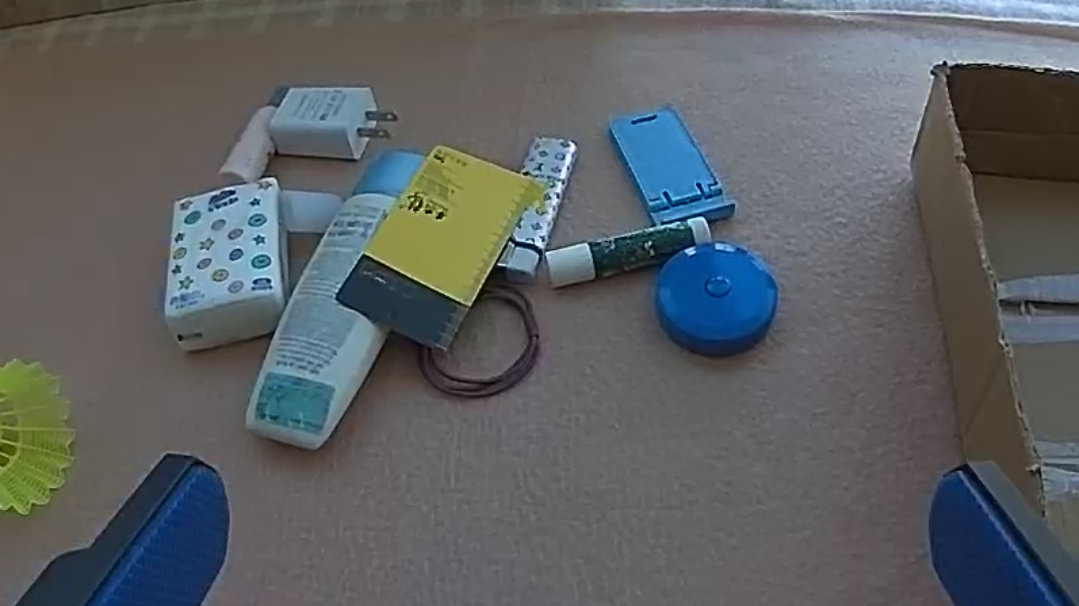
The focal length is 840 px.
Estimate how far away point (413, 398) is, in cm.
32.0
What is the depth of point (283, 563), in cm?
27.5
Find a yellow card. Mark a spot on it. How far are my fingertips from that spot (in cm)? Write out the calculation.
Where the fingertips would meet: pixel (582, 454), depth ≈ 12.9 cm
Yellow card: pixel (454, 215), depth ≈ 35.5 cm
Ahead = object depth - fingertip depth = 35.5 - 12.9 = 22.6 cm
Right of the fingertips ≈ -5.3 cm
Down from the fingertips ≈ -4.0 cm
Straight-line distance = sqrt(ahead^2 + right^2 + down^2) = sqrt(22.6^2 + (-5.3)^2 + (-4.0)^2) = 23.6 cm
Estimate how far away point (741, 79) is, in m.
0.437
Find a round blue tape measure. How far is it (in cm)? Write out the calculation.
Location: (718, 295)
Opposite edges: (655, 299), (777, 299)
Size in pixels = 777 - 655 = 122 px
Real size ≈ 4.9 cm
Distance = focal length * real size / size in pixels = 840 * 4.9 / 122 = 33.7 cm
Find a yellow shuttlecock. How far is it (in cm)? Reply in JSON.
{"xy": [11, 441], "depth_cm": 30.4}
